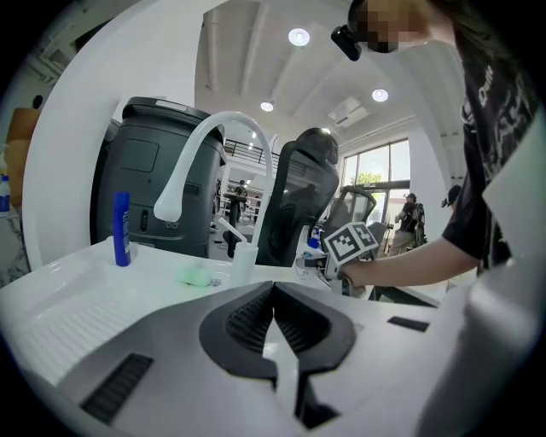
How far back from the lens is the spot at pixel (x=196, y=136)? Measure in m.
0.118
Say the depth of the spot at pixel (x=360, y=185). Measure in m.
5.000
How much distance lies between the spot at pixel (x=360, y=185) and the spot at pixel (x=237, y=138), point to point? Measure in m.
5.957
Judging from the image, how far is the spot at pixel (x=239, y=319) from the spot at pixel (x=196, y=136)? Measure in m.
0.173
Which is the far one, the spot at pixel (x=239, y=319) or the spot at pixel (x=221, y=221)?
spot at pixel (x=221, y=221)
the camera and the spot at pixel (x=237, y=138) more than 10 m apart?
no
